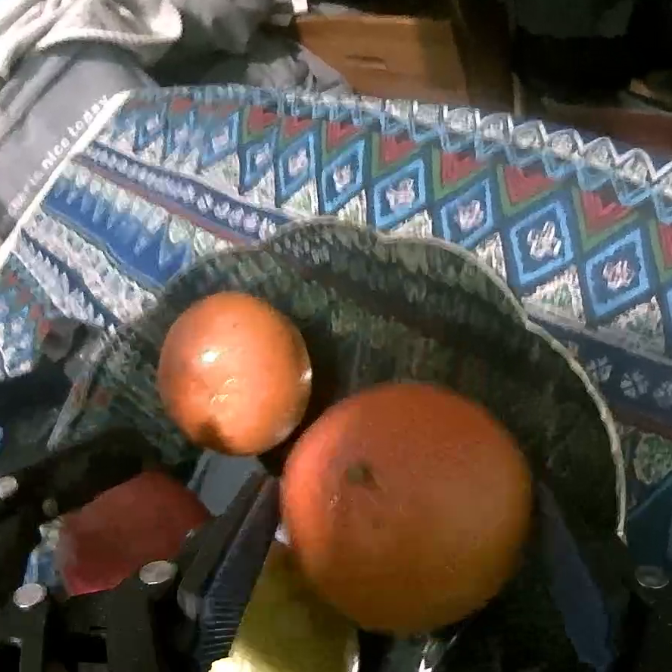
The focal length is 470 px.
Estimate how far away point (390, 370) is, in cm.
19.1
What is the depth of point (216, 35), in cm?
51.0
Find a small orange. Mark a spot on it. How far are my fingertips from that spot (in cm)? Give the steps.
Where the fingertips would meet: at (404, 493), depth ≈ 12.9 cm
Small orange: at (233, 378), depth ≈ 15.9 cm
Forward = object depth − fingertip depth = 15.9 − 12.9 = 3.0 cm
Right of the fingertips ≈ -6.0 cm
Down from the fingertips ≈ -3.2 cm
Straight-line distance = √(forward² + right² + down²) = √(3.0² + (-6.0)² + (-3.2)²) = 7.4 cm
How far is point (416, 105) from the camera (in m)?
0.220
